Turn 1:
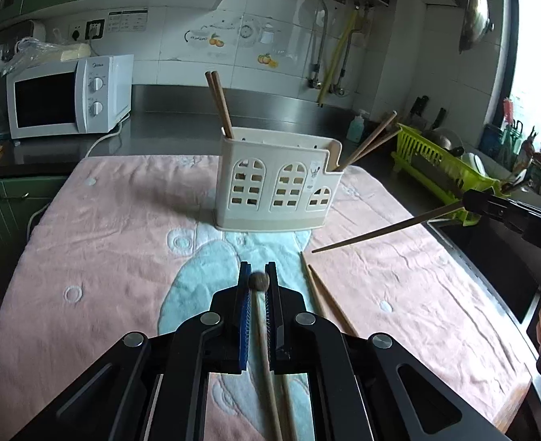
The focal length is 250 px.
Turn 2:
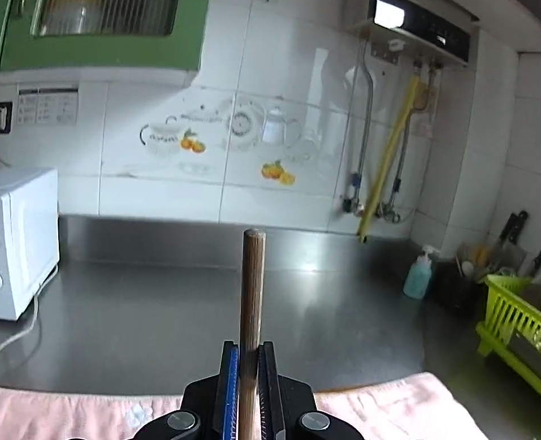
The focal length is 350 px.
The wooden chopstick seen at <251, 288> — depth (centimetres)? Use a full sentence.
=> The wooden chopstick seen at <251, 288> appears at a camera distance of 10.5 centimetres.
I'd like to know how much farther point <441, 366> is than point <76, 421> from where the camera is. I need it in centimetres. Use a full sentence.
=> Point <441, 366> is farther from the camera than point <76, 421> by 29.2 centimetres.
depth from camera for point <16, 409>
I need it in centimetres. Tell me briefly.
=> The camera's distance to point <16, 409> comes out to 32.2 centimetres.
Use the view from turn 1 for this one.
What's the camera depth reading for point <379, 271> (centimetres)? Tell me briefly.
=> The distance between the lens and point <379, 271> is 36.9 centimetres.
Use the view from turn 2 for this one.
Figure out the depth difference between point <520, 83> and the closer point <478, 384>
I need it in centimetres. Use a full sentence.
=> From the viewpoint, point <520, 83> is farther than point <478, 384> by approximately 31.9 centimetres.
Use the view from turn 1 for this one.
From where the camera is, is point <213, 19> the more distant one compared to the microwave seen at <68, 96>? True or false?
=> True
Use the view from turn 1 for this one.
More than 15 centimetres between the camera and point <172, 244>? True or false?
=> True
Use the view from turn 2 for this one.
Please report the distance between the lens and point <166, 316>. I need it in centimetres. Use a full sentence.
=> Relative to the camera, point <166, 316> sits at a depth of 66.2 centimetres.
